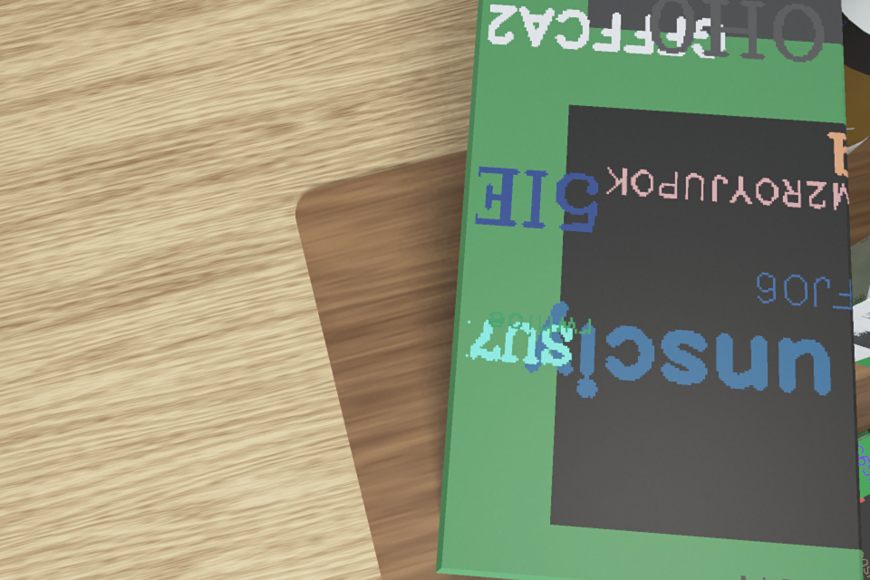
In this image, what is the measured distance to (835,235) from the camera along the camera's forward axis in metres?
0.132

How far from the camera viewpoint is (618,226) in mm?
133

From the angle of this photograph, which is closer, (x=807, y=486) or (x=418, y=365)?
(x=807, y=486)

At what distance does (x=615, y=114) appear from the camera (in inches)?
5.40

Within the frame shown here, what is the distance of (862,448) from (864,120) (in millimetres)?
122

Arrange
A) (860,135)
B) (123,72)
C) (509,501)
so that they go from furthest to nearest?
(123,72)
(860,135)
(509,501)

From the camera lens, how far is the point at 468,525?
0.401 ft

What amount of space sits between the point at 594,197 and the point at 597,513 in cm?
4.7

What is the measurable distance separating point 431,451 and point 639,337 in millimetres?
226

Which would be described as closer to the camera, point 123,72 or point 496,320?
point 496,320

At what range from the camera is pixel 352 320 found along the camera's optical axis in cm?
35.7

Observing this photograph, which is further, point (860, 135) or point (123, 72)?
point (123, 72)

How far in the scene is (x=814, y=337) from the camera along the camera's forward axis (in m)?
0.128

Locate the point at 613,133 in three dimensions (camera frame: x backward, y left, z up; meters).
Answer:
(-0.136, -0.028, 0.025)

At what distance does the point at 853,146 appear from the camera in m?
0.334

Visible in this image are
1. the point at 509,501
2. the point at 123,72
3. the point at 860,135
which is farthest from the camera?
the point at 123,72

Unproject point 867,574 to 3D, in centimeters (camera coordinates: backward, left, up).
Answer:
(-31.6, -15.8, -10.4)

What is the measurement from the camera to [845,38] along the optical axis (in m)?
0.267

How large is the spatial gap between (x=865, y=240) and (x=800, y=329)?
0.198 metres

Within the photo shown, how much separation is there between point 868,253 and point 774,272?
0.626ft

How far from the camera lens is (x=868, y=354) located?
13.20 inches

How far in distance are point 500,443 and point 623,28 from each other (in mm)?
70

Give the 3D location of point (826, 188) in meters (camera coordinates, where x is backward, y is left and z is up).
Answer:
(-0.134, -0.061, 0.016)
